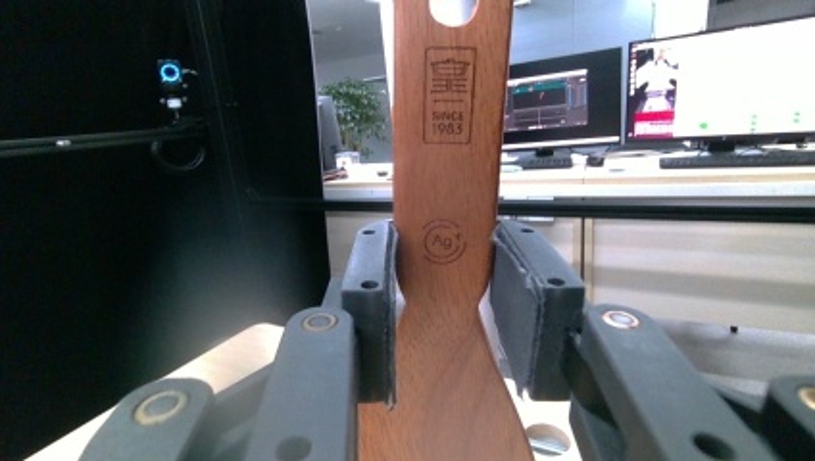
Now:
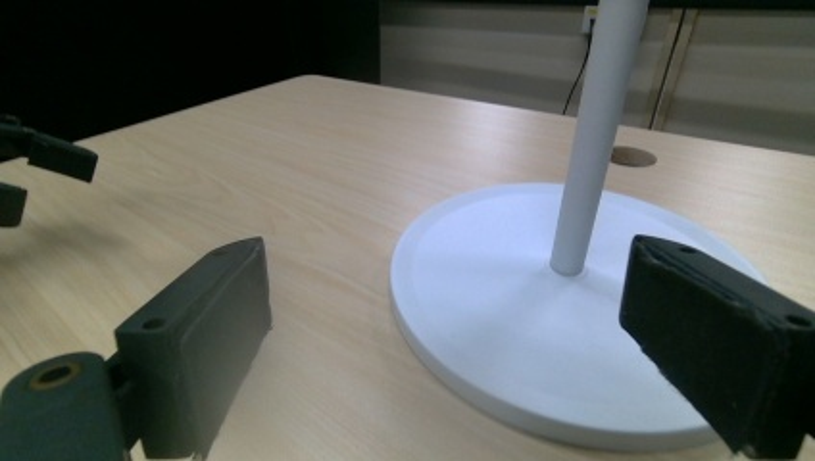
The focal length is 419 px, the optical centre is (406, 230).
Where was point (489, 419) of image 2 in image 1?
out of view
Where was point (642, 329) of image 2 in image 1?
on the gripper
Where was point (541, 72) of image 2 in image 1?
hidden
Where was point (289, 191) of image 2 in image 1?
out of view
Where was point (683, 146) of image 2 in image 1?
hidden
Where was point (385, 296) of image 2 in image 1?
out of view
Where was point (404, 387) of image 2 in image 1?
out of view
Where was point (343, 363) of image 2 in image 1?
out of view
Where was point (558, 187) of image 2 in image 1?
out of view
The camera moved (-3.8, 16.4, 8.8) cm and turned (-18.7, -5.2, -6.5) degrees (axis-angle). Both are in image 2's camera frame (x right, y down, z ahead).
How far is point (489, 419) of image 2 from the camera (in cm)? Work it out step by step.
Match in image 1: out of view, so can't triangulate
Depth ≈ 17.8 cm
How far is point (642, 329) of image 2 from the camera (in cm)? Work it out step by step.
Match in image 1: it moves with the camera, so can't triangulate
Depth ≈ 9.0 cm
